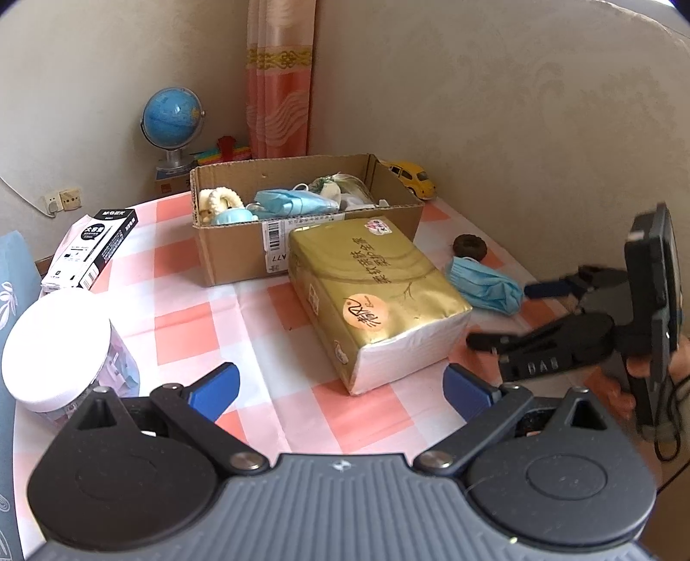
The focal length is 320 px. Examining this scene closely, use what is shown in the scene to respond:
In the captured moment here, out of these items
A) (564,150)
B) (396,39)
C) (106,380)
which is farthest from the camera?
(396,39)

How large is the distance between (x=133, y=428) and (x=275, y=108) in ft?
2.808

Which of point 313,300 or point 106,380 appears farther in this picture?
point 313,300

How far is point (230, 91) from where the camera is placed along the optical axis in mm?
980

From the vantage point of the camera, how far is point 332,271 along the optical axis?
226 mm

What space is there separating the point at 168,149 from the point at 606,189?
114.9 centimetres

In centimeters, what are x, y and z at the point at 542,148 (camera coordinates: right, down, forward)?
(23.7, -16.7, 29.7)

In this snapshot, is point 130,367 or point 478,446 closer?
point 478,446

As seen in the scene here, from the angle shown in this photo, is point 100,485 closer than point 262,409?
Yes

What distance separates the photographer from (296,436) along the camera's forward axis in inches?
7.69

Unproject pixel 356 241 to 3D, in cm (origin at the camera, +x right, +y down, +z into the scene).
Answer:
(1.2, -3.9, 25.6)

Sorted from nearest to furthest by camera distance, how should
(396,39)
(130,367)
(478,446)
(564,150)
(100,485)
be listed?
(100,485) → (478,446) → (130,367) → (564,150) → (396,39)

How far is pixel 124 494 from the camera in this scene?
0.135 ft

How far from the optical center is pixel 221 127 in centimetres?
106.2

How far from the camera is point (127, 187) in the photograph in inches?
39.52

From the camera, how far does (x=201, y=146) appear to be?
3.490 ft

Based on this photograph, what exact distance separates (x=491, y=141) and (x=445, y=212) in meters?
0.129

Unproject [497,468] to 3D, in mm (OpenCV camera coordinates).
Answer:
(32, 37, 53)

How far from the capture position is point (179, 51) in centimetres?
78.0

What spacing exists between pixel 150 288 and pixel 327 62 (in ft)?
2.303

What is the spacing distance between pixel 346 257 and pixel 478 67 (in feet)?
1.133

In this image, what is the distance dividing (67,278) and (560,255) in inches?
21.95

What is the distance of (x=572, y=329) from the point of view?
17.8cm
